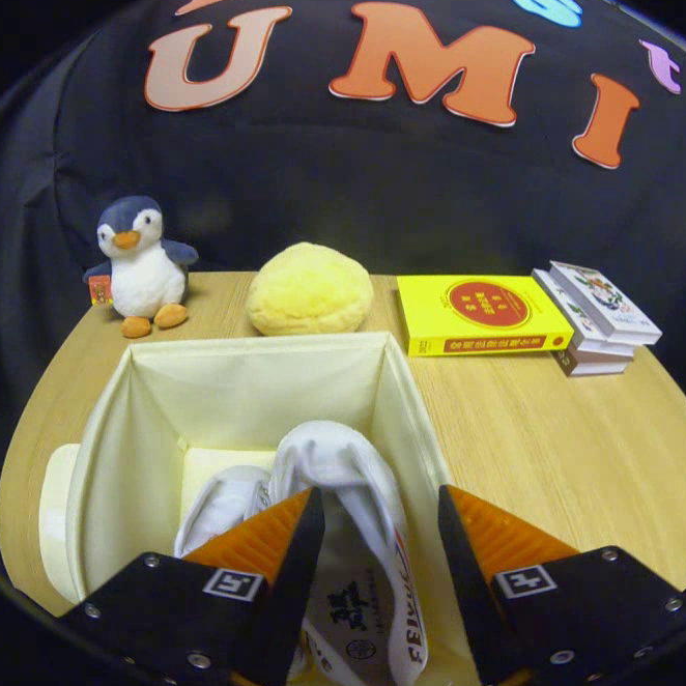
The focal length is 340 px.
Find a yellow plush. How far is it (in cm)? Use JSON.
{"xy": [310, 292], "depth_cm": 38.4}
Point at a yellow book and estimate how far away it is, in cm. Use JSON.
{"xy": [472, 313], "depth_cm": 48.1}
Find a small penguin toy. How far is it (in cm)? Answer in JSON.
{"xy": [148, 261], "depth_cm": 37.4}
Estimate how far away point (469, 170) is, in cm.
56.6
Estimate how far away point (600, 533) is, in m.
0.268
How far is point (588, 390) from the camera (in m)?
0.465
